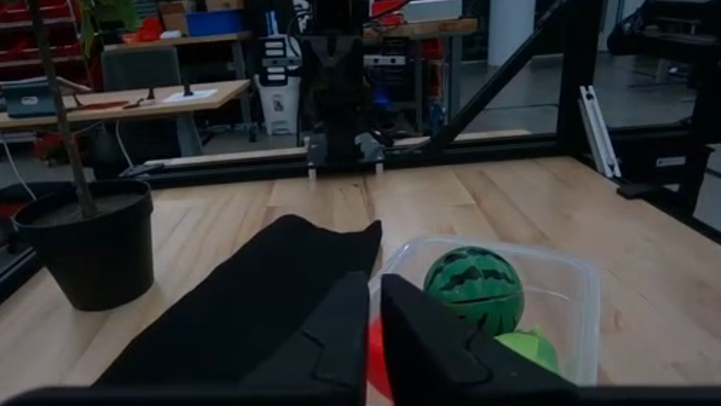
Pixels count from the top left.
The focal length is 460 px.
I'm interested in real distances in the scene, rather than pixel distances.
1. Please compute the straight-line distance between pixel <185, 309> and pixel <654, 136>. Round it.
76 cm
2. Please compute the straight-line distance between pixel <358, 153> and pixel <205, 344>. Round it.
47 cm
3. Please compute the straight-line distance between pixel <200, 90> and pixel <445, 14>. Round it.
138 cm
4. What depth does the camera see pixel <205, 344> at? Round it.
34 cm
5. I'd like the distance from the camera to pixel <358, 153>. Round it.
75 cm
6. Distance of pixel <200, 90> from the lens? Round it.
259 cm
